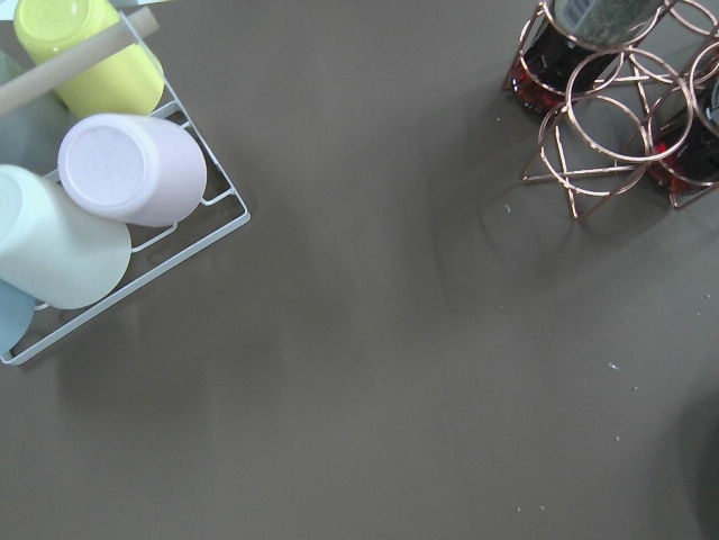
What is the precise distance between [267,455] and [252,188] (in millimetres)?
226

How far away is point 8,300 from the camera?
334 mm

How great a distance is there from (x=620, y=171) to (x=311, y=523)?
0.397 metres

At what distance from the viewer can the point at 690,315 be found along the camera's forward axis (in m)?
0.436

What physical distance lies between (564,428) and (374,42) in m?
0.384

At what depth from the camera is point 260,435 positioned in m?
0.414

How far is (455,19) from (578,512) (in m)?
0.448

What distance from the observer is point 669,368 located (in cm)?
42.5

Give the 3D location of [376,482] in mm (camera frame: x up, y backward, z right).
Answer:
(-162, -406, 13)

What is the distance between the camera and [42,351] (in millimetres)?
431

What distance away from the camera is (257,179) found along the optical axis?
46.8 cm

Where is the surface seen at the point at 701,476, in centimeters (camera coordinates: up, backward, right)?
(-15.9, -40.5, 26.7)

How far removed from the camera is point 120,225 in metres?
0.355

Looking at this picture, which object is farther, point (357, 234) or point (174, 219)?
point (357, 234)

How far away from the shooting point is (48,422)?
16.44 inches

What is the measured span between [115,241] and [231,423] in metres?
0.169

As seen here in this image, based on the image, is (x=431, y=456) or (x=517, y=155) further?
(x=517, y=155)

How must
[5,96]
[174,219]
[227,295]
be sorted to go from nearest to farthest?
[5,96] → [174,219] → [227,295]

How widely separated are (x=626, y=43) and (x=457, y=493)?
35.2 centimetres

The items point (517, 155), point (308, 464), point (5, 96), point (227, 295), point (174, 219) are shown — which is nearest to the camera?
point (5, 96)

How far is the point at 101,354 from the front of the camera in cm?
43.1

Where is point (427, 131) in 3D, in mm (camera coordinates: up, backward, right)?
(130, -478, 62)

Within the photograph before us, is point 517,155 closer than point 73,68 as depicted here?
No
